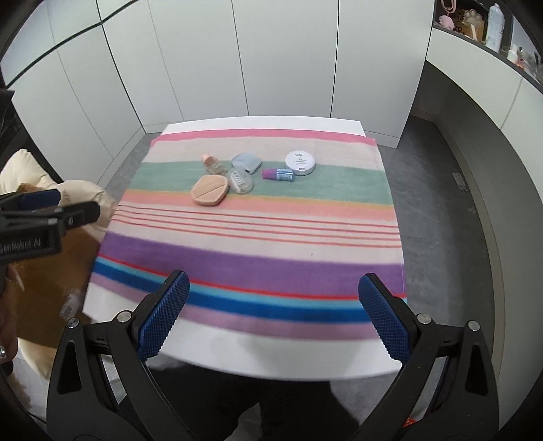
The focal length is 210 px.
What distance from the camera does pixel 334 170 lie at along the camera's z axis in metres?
0.38

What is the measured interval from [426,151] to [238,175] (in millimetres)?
1330

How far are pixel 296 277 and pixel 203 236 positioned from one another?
159 mm

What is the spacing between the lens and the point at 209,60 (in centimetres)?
85.4

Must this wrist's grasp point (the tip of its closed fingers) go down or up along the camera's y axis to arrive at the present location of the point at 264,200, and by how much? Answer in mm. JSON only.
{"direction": "up", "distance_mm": 60}

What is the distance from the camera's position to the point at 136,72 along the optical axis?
90.1cm

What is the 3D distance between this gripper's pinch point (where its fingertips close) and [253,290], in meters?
0.16

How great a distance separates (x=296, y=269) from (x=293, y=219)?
0.272 feet

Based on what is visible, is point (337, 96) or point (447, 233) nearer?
point (447, 233)

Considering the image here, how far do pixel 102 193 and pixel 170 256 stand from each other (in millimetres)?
243

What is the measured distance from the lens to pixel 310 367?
0.693 ft

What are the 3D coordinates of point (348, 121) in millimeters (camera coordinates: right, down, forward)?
(194, -237, 477)

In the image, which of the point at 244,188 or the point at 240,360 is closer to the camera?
the point at 240,360

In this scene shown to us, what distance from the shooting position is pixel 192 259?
0.995 feet

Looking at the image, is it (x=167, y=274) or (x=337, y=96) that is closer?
(x=167, y=274)

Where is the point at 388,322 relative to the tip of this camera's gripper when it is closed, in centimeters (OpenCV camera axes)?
(5.0, 1.1, -5.6)

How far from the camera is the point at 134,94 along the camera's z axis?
1.06m

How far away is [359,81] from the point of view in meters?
0.82

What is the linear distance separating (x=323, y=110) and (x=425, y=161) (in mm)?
711

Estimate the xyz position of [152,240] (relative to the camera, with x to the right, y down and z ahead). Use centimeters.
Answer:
(-21.2, 4.7, 32.5)

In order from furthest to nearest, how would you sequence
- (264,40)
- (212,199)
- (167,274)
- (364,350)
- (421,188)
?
(421,188)
(264,40)
(212,199)
(167,274)
(364,350)

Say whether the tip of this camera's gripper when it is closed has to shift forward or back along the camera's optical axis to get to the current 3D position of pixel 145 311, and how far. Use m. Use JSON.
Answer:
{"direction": "back", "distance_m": 0.060}

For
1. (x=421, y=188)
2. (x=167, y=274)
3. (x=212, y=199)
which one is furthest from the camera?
(x=421, y=188)

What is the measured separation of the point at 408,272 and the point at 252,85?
1168 mm

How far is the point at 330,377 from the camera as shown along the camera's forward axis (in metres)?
0.20

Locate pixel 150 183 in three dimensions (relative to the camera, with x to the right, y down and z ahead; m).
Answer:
(-0.267, -0.068, 0.400)

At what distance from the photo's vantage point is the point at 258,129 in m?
0.47
